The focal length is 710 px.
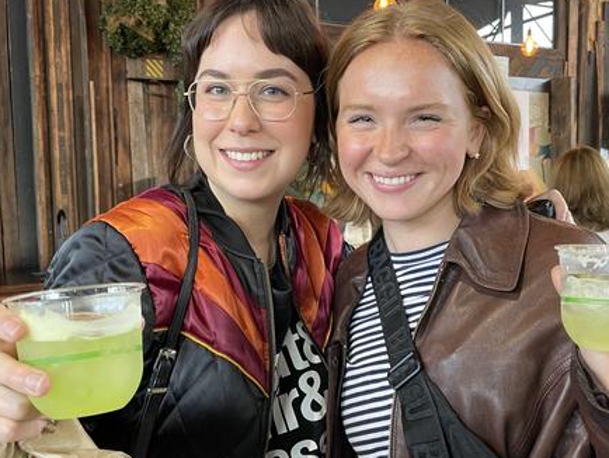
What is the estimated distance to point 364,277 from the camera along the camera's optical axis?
1550 mm

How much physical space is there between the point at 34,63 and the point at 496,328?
15.9 feet

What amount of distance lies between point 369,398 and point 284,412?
0.19 m

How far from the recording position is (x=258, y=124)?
5.06 ft

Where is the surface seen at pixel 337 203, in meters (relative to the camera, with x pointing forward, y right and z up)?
(1.87, 0.09, 0.07)

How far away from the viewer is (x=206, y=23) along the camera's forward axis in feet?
5.29

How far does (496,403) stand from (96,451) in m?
0.66

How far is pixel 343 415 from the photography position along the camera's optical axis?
143 centimetres

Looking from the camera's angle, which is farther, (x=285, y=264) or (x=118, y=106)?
(x=118, y=106)

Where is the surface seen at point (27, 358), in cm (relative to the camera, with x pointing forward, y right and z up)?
(93, -37, -17)

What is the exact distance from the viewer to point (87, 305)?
0.96m

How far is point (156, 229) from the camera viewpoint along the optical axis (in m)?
1.34

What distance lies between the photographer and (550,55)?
9128mm

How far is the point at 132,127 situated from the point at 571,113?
560 centimetres

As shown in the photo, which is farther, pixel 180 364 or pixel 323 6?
pixel 323 6

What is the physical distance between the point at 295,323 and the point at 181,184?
41 cm

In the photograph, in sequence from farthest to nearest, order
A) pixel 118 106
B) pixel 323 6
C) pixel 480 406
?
pixel 323 6 → pixel 118 106 → pixel 480 406

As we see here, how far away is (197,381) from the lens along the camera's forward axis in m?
1.28

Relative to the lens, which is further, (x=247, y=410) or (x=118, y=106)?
(x=118, y=106)

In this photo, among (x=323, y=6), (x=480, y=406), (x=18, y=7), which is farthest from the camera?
(x=323, y=6)

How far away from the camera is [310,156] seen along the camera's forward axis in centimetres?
188

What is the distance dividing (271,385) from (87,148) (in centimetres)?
465

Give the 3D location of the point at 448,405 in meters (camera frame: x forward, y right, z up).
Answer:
(1.24, 0.25, -0.31)
